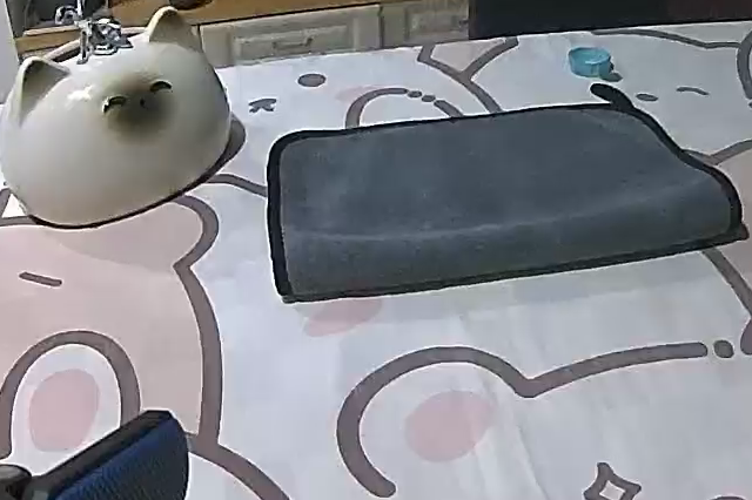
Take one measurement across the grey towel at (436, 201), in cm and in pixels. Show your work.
Physical size ~ 31.0 cm
Opposite edges: (268, 228), (704, 159)
Size in pixels = sqrt((704 - 268)**2 + (228 - 159)**2) = 441 px
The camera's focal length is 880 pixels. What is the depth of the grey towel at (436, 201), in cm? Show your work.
Distance = focal length * physical size / size in pixels = 880 * 31.0 / 441 = 61.9 cm
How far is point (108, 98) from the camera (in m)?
0.558
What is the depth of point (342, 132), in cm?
67.9
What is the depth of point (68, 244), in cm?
56.9
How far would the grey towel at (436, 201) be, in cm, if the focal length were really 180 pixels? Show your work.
Distance = focal length * physical size / size in pixels = 180 * 31.0 / 441 = 12.7 cm
